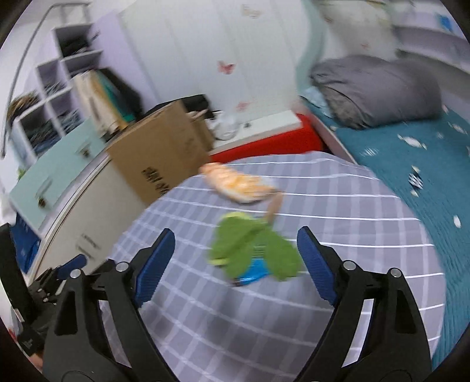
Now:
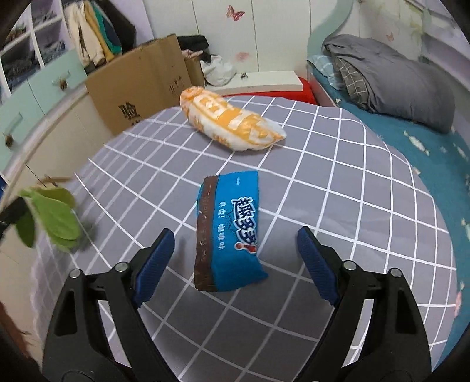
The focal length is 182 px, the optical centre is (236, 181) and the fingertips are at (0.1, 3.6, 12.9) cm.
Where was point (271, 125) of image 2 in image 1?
[266, 181]
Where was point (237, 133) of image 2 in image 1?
[242, 192]
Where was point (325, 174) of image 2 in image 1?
[309, 206]
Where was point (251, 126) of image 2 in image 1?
[251, 186]
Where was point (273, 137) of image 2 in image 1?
[269, 190]
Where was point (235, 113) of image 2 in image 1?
[240, 179]
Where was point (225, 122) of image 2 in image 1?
[234, 186]
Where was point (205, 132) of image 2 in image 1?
[222, 194]
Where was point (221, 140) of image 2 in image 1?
[233, 198]
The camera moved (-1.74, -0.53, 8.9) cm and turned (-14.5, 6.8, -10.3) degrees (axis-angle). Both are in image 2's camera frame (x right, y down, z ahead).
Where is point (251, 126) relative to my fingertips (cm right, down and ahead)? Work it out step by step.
Same point in image 1: (251, 186)
Lens distortion: too large to triangulate
Depth by eye ≈ 16.2 cm
Right of the camera ≈ 1.4 cm
Down from the camera ≈ -5.1 cm
Offset = (right, down, depth) − fingertips = (1.4, -5.1, 16.2) − (0.1, 3.6, 12.9) = (1.3, -8.7, 3.3) cm
If I closed now, would that point be between the fingertips? no
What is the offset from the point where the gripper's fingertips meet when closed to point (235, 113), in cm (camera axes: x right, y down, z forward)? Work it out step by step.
Same point in image 1: (240, 179)
Lens distortion: too large to triangulate
Depth by eye ≈ 17.0 cm
Right of the camera ≈ -0.1 cm
Down from the camera ≈ -6.6 cm
Offset = (right, down, depth) − fingertips = (-0.1, -6.6, 17.0) − (0.1, 3.6, 12.9) = (-0.2, -10.2, 4.1) cm
If I closed now, would that point be between the fingertips? no
